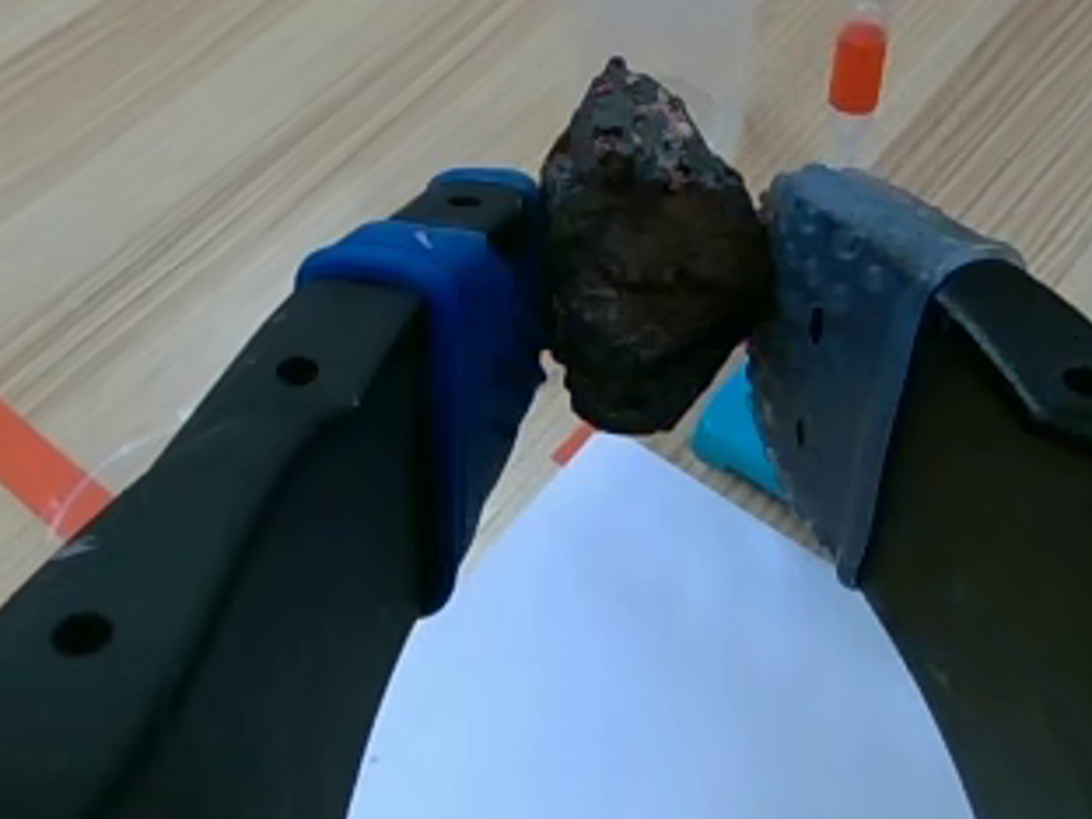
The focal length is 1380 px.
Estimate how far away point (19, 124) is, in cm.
54.8
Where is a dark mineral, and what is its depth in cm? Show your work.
Location: (659, 253)
Edges: (546, 250), (763, 241)
Span in pixels = sqrt((763 - 546)^2 + (250 - 241)^2) = 217 px
Real span ≈ 2.2 cm
Distance = focal length * real span / span in pixels = 1380 * 2.2 / 217 = 14.0 cm
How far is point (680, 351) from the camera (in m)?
0.140
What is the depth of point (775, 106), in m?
0.539
